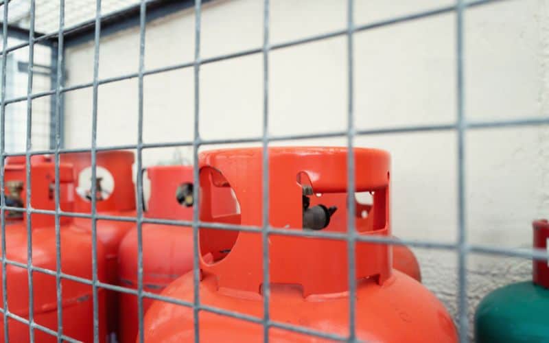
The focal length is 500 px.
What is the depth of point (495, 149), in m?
0.821
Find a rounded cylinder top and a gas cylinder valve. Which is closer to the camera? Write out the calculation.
Rounded cylinder top: pixel (291, 214), depth ~ 50.7 cm
Gas cylinder valve: pixel (316, 213), depth ~ 59.9 cm
Depths: 50.7 < 59.9
Closer to the camera: rounded cylinder top
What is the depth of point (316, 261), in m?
0.508
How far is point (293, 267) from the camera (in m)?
0.510
